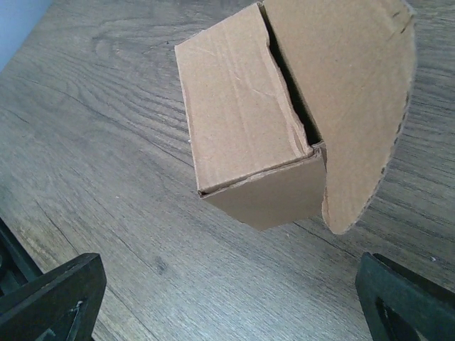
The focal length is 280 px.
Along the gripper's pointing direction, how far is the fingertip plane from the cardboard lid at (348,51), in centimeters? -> 2.4
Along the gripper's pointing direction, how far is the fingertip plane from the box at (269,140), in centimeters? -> 4.8
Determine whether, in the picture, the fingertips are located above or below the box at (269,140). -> below
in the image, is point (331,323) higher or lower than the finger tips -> lower
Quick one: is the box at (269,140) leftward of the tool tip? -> no
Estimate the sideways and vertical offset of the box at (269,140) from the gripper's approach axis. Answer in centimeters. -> right by 1.7, up by 3.1
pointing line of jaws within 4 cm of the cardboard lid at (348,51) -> no
